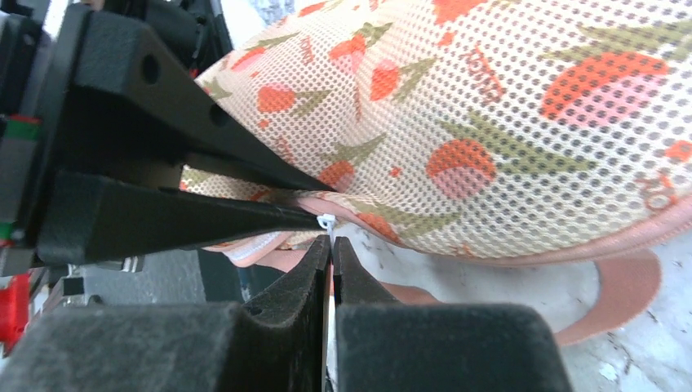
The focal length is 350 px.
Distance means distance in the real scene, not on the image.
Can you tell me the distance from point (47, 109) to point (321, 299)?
0.08m

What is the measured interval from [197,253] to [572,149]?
328mm

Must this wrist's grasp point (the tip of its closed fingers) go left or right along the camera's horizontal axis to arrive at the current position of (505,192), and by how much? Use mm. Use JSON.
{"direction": "right", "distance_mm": 57}

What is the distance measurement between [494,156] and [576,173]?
0.079 ft

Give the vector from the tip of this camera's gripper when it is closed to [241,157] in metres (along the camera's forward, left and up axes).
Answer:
(-0.015, 0.034, 0.034)

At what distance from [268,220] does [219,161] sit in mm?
31

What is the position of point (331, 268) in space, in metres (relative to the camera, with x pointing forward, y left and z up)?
(0.119, 0.006, -0.023)

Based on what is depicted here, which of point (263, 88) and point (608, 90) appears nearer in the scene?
point (608, 90)

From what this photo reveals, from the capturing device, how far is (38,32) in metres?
0.09

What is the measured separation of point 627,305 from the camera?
0.13 metres

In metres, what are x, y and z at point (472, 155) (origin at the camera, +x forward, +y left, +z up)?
(0.121, -0.042, 0.015)

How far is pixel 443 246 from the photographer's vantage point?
0.13 meters

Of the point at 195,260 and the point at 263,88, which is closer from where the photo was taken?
the point at 263,88

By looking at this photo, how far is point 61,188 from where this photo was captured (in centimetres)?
8.3

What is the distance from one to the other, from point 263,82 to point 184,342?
16.8 cm

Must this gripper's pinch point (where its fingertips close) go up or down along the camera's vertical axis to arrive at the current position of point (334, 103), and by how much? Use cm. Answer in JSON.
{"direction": "up", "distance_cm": 6.3}

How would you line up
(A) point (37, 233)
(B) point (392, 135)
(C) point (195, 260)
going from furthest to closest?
1. (C) point (195, 260)
2. (B) point (392, 135)
3. (A) point (37, 233)

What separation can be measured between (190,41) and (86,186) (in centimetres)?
31.5

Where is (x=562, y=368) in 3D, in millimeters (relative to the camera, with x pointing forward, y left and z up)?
(31, -19, -15)

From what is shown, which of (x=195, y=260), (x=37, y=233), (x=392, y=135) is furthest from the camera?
(x=195, y=260)

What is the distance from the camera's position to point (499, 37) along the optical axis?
4.92 inches

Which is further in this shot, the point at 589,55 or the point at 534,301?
the point at 534,301

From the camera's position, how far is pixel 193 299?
13.49 inches

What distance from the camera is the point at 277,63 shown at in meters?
0.18

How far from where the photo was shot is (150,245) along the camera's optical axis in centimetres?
10.4

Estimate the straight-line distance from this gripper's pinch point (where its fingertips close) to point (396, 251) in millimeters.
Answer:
64

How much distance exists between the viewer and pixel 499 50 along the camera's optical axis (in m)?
0.12
